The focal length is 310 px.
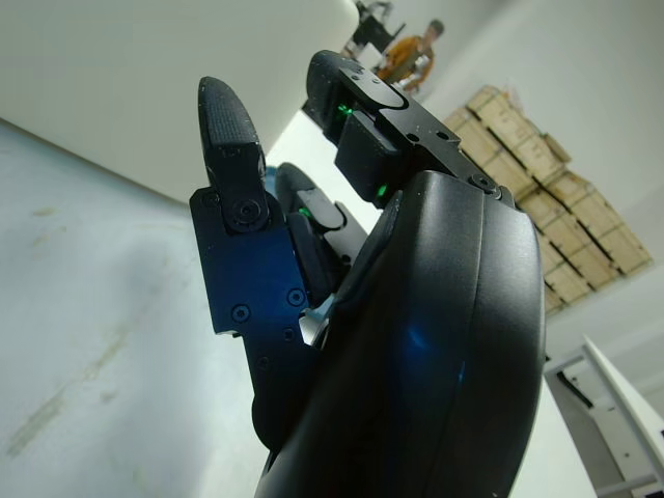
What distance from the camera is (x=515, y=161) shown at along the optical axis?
2.648 metres

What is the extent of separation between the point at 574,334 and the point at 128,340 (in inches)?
156.55

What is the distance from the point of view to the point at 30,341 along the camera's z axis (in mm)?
118

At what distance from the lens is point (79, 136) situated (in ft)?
0.573

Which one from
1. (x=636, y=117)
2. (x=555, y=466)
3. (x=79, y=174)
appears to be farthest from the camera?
(x=636, y=117)

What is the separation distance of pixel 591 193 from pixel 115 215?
10.793ft

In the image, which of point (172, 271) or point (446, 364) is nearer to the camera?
point (446, 364)

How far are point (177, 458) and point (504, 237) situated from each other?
0.487ft

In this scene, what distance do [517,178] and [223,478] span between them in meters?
3.126

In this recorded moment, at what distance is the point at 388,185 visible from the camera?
9.5cm

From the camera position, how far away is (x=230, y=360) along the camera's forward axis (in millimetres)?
176

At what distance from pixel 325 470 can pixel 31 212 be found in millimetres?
180

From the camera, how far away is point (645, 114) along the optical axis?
2580 mm

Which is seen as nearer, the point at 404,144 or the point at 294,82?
the point at 404,144

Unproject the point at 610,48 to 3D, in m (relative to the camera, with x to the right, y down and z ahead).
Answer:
(2.476, -1.672, 2.562)

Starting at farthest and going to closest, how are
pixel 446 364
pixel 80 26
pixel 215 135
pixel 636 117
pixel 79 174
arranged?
pixel 636 117 > pixel 79 174 > pixel 80 26 > pixel 215 135 > pixel 446 364

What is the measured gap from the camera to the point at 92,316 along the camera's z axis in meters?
0.139

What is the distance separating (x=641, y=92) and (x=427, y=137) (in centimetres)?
387.1

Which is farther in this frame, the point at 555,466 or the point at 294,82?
the point at 555,466

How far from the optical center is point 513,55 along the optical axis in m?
2.934

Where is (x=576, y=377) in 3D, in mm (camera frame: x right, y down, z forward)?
(2672, 1400, 3215)

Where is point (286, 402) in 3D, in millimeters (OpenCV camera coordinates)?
(-8, 36, 71)

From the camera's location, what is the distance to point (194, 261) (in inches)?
7.95
